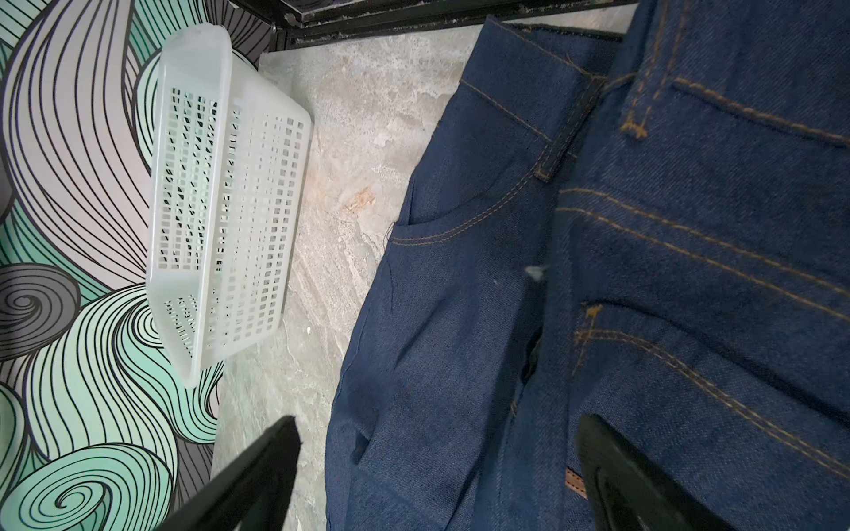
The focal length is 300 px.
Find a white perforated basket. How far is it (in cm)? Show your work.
Location: (231, 128)
Opposite edges: (217, 361), (237, 59)
Size in pixels = √((237 - 217)² + (361 - 59)²) = 303 px
True size ≈ 29.6 cm
Distance = focal length · true size / size in pixels = 300 · 29.6 / 303 = 29.3 cm
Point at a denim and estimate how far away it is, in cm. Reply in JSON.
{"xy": [450, 321], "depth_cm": 23.5}
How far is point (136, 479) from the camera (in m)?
0.55
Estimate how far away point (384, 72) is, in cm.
29.1
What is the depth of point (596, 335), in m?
0.13
